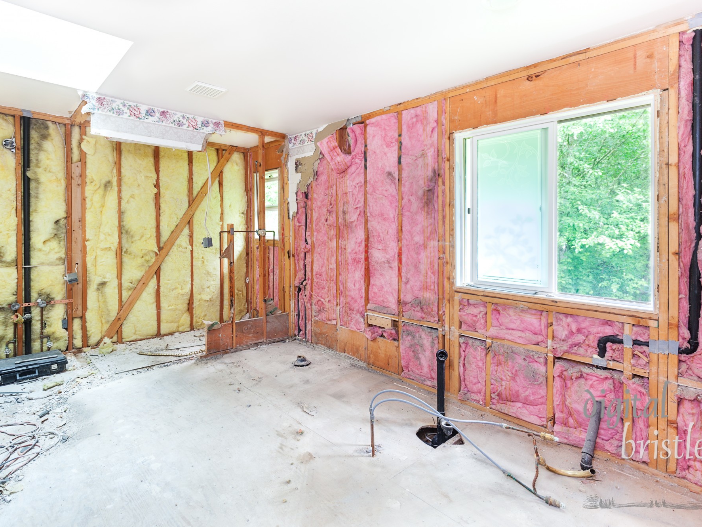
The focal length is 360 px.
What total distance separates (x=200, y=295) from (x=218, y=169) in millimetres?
1823

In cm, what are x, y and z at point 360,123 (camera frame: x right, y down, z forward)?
(10, -147, 377)

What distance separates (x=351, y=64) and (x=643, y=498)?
126 inches

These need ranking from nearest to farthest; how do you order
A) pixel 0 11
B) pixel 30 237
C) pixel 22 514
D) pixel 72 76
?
pixel 22 514, pixel 0 11, pixel 72 76, pixel 30 237

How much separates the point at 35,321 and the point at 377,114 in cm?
427

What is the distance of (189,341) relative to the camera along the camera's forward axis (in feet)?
15.0

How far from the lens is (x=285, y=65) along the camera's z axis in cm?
264

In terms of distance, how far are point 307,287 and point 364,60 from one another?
2.77 meters

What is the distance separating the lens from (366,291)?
3.80 metres

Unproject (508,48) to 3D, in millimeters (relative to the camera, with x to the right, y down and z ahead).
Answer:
(1035, -1420, 2379)

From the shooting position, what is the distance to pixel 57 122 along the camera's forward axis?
388cm

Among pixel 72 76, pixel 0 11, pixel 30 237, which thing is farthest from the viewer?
pixel 30 237

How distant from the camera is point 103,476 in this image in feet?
6.74

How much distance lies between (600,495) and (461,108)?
9.03ft

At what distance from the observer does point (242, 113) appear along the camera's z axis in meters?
3.77

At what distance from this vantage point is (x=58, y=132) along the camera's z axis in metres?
3.89

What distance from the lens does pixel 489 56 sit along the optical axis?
250 centimetres

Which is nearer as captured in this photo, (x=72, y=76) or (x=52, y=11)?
(x=52, y=11)

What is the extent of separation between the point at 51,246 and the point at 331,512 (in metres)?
4.11

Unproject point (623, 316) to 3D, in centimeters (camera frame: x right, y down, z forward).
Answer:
(167, 32, 223)

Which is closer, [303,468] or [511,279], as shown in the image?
[303,468]

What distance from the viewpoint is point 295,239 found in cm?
475

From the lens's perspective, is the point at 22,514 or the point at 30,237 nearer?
the point at 22,514
